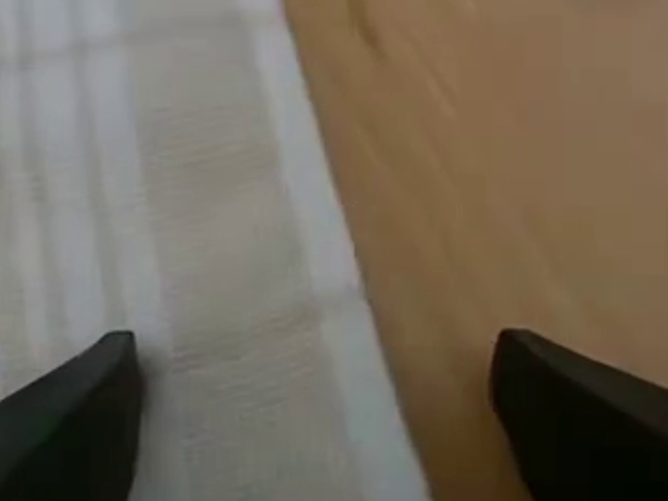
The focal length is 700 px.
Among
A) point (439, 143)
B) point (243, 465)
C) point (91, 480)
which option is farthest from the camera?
point (439, 143)

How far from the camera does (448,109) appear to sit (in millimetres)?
129

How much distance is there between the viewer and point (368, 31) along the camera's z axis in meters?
0.14

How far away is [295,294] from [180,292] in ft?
0.06

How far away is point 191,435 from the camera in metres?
0.10

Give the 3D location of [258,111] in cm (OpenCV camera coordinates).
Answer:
(-1.4, -2.5, 12.6)

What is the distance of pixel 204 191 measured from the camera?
120 mm

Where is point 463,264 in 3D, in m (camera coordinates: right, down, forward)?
(0.021, 0.002, 0.117)

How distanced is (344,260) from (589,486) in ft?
0.16

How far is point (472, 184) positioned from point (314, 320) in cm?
3.6

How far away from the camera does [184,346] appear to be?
10.9 cm

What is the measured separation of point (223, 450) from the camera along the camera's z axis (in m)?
0.10

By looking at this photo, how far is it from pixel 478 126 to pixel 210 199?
0.161ft

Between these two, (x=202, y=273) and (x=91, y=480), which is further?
(x=202, y=273)

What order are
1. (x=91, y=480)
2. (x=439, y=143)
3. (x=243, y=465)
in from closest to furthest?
(x=91, y=480) < (x=243, y=465) < (x=439, y=143)

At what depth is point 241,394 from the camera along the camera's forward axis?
0.11m

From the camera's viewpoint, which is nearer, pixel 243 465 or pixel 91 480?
pixel 91 480

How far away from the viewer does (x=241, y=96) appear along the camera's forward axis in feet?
0.42

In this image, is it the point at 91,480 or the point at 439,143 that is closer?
the point at 91,480

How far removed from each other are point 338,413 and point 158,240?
0.04 m

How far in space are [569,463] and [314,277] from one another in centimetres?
4.6

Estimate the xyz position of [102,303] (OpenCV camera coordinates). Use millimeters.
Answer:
(-38, 9, 111)

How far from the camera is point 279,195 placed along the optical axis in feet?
0.39
